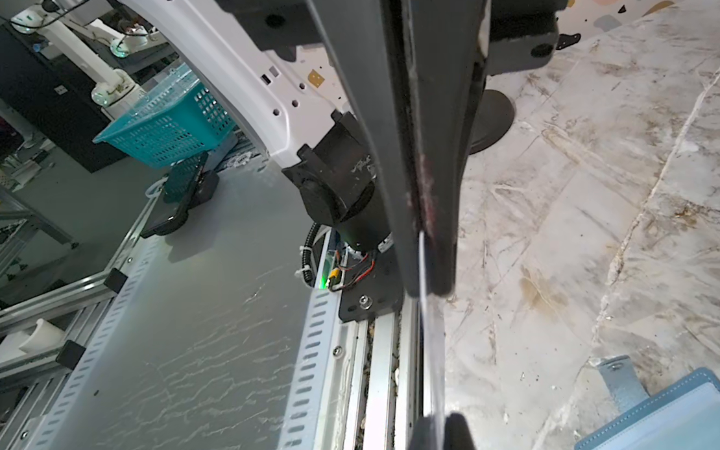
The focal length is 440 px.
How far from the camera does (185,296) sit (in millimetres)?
651

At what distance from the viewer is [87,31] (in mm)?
1149

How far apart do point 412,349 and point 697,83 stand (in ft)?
1.315

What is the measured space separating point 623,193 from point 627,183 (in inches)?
0.52

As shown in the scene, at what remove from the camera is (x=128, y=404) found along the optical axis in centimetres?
56.6

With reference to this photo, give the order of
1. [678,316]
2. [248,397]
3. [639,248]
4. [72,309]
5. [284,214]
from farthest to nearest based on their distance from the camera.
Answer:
1. [72,309]
2. [284,214]
3. [248,397]
4. [639,248]
5. [678,316]

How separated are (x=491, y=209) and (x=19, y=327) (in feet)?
2.468

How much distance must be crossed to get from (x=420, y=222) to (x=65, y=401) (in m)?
0.680

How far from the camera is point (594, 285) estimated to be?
342mm

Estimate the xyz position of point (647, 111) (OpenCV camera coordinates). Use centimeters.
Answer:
(31.2, -11.6, 42.0)

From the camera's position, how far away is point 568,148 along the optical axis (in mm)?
449

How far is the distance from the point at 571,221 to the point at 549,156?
9.6cm

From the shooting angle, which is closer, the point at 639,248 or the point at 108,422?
the point at 639,248

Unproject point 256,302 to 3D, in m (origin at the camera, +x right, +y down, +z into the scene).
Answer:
(-0.116, 0.084, 0.561)

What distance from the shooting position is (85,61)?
1.199 m

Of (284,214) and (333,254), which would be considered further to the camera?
(284,214)

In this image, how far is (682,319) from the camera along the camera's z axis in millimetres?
290

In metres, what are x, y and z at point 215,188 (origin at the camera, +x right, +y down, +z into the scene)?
(-0.242, -0.064, 0.822)

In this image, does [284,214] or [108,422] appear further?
[284,214]

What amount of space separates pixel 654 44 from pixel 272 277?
0.551 meters

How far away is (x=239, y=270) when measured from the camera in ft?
2.041

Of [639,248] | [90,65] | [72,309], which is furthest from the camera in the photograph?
[90,65]

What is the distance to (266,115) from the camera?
394 mm
